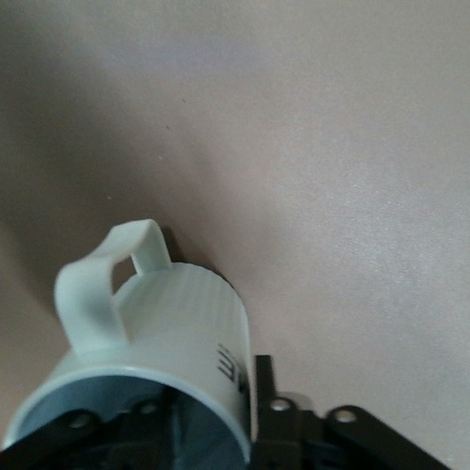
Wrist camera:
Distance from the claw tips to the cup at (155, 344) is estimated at 2.0 in.
